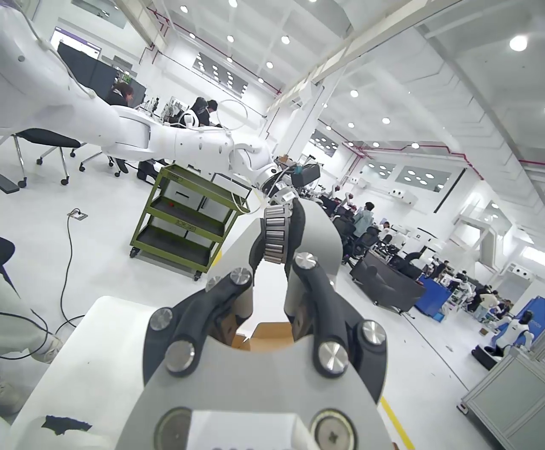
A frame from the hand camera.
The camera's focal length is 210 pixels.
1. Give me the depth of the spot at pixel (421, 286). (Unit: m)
2.871
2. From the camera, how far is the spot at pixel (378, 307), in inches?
116.6
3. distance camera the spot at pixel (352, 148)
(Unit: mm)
6581
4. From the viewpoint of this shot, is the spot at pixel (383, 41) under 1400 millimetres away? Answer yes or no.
No
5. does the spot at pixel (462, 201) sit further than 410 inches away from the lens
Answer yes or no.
No
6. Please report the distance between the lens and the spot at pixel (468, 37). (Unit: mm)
2318
